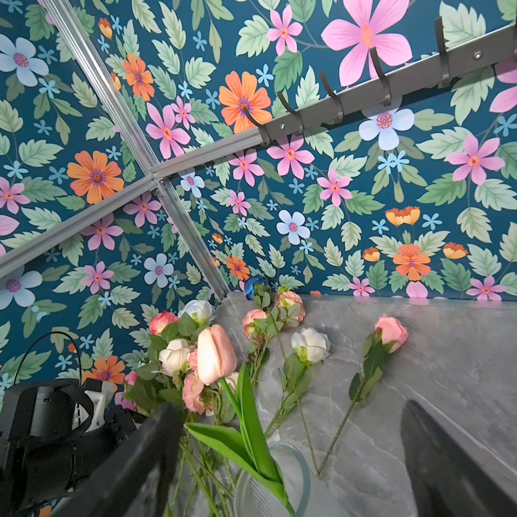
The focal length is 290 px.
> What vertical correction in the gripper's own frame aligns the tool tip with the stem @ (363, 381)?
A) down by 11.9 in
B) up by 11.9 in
A)
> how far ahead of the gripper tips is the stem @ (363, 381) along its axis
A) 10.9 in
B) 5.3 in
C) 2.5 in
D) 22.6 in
A)
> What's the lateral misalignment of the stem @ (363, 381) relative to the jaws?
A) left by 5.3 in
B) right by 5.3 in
B)
